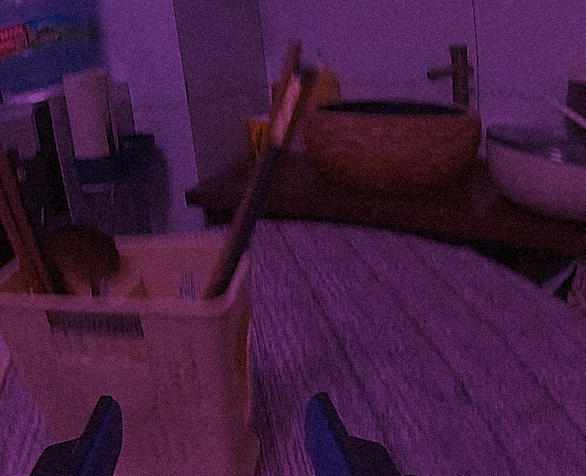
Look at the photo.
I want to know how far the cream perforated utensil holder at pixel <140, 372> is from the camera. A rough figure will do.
approximately 191 mm
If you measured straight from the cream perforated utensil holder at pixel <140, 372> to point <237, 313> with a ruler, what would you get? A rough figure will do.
approximately 55 mm
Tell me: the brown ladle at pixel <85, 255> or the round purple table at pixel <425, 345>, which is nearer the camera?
the brown ladle
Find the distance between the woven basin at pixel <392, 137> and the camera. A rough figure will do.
approximately 728 mm
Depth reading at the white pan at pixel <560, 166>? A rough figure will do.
approximately 594 mm
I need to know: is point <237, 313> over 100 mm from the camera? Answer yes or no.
yes
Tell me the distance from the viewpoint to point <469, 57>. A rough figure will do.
approximately 980 mm
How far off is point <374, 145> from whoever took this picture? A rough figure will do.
approximately 744 mm
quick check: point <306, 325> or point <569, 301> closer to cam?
point <306, 325>
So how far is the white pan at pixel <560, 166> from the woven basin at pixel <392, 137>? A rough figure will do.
approximately 291 mm
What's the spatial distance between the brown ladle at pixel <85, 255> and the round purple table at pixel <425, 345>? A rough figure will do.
approximately 302 mm
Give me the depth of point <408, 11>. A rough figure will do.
approximately 986 mm
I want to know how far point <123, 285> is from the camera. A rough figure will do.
approximately 248 mm
